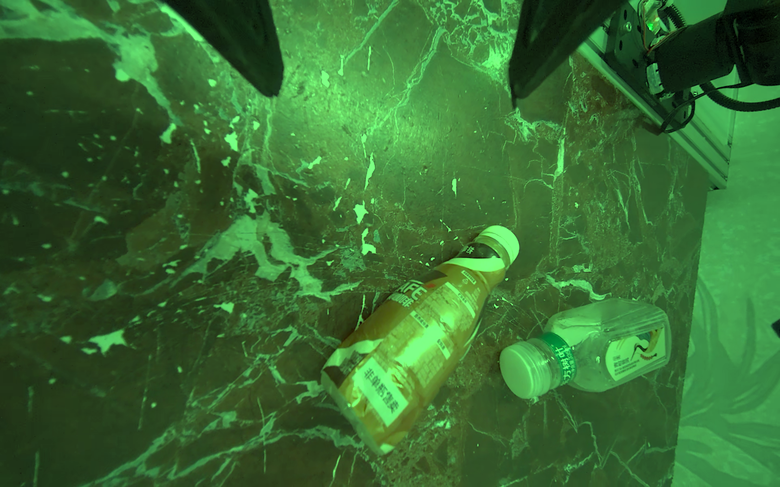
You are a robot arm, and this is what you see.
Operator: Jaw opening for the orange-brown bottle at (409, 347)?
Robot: Something like 54 mm.
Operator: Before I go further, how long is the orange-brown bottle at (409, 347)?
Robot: My estimate is 162 mm.
